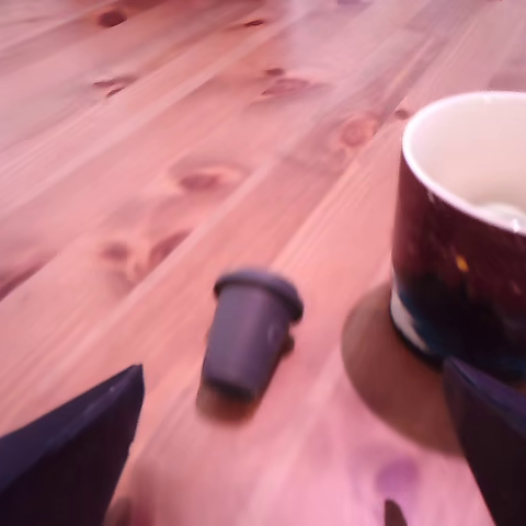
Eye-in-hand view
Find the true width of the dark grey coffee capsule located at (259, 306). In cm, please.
2.7 cm.
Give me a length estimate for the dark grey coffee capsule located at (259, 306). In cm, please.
4.6 cm.
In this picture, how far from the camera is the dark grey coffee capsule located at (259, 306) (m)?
0.178 m.
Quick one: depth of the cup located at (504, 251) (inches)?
5.4 in.
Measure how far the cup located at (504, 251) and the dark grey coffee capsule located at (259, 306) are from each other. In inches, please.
3.2 in.
